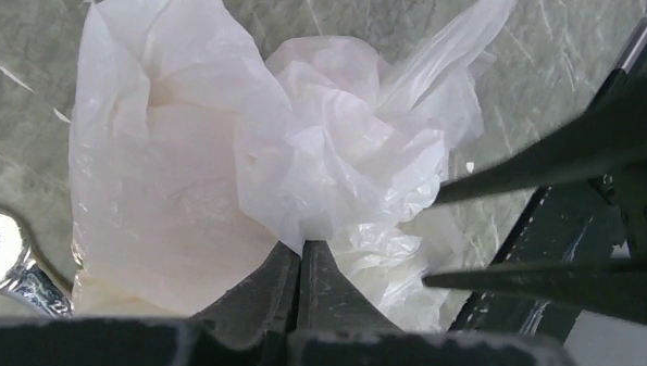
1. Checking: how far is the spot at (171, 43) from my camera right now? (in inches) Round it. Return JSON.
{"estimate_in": 6}
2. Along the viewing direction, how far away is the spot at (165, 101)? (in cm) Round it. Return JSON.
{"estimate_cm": 17}
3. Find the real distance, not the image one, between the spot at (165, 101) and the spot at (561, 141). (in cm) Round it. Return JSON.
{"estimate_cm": 13}
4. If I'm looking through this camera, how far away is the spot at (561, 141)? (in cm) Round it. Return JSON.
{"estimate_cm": 14}
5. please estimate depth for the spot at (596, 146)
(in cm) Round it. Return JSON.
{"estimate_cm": 13}
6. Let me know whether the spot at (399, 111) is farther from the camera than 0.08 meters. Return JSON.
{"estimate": true}
